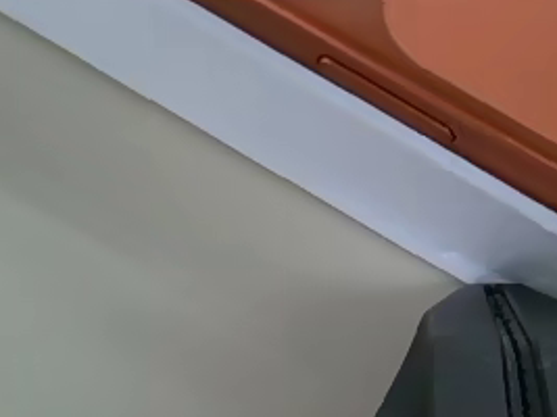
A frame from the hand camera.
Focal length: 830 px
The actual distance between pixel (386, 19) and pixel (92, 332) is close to 4.6 cm.
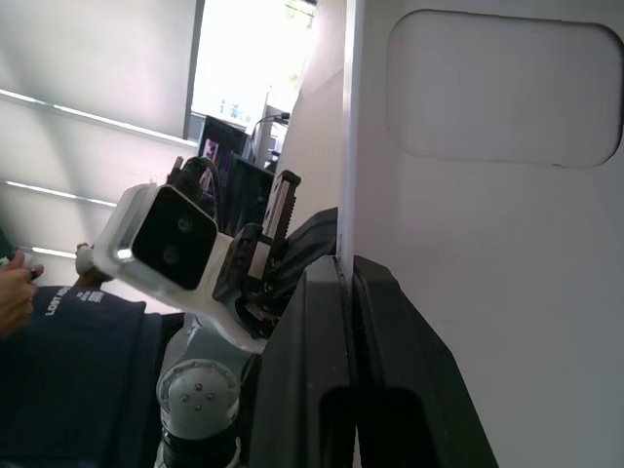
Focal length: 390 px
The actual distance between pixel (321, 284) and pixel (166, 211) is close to 11.8 cm.
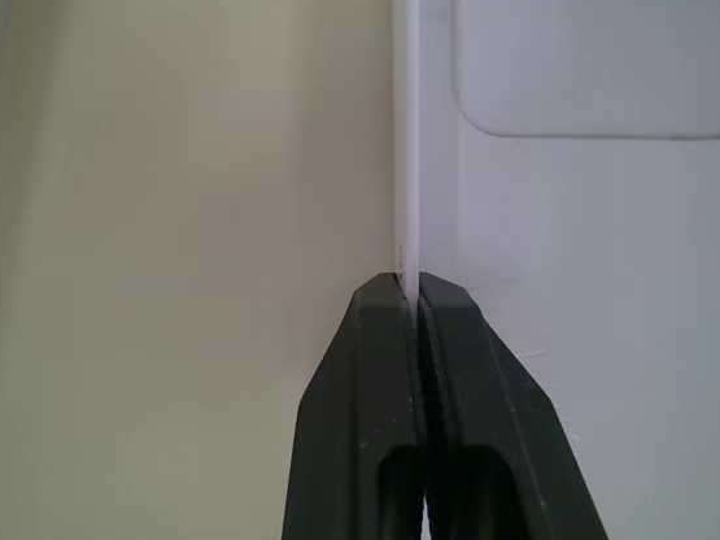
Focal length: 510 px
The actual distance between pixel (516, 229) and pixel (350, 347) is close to 5.2 cm.
